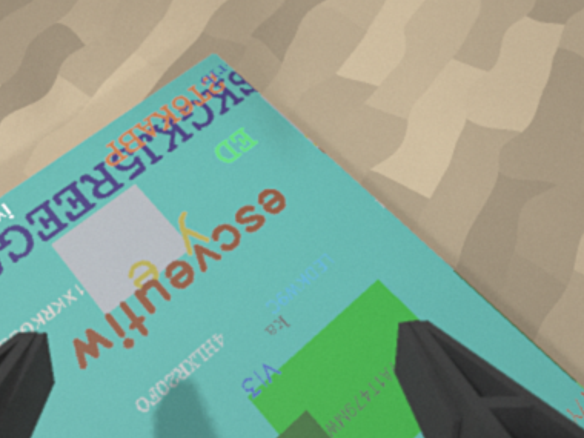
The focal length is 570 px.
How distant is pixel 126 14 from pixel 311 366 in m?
0.141

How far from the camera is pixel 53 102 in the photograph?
182 millimetres

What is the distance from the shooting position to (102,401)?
0.443 feet

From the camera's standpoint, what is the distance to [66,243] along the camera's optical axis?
151mm

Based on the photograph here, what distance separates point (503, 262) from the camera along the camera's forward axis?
0.558ft

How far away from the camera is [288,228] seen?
6.23 inches

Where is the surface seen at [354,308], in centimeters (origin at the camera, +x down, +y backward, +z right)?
(2.3, -15.0, 1.6)

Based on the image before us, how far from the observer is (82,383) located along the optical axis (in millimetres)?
136

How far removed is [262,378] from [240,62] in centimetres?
10.8

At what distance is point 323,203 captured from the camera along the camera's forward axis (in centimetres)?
16.2

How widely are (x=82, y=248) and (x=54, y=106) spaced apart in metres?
0.059

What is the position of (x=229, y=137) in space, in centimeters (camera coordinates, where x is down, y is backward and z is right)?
(-2.4, -16.9, -1.9)

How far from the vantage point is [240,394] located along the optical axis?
13.9 centimetres
